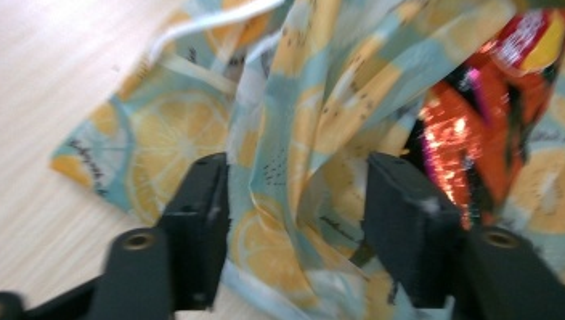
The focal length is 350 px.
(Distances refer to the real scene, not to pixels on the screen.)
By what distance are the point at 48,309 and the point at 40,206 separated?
18.4 cm

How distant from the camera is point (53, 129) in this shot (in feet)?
0.75

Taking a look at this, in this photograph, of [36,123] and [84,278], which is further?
[36,123]

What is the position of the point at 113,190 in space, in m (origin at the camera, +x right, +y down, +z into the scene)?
(-0.101, 0.018, 0.203)

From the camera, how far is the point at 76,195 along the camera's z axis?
0.21 metres

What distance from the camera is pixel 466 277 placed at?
64mm

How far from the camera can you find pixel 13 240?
202 millimetres

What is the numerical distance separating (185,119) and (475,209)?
0.17 metres

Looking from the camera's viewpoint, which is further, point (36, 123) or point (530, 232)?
point (36, 123)

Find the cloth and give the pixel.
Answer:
(292, 161)

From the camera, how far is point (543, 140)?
0.20 metres

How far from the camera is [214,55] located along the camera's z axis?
207 mm

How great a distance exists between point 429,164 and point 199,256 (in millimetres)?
141

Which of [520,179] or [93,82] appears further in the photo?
[93,82]

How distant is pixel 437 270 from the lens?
0.237ft

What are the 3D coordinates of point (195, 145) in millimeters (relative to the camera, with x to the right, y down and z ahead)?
(-52, -9, 207)

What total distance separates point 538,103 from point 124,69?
26.4 cm

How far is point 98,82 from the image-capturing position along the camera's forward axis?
242 millimetres
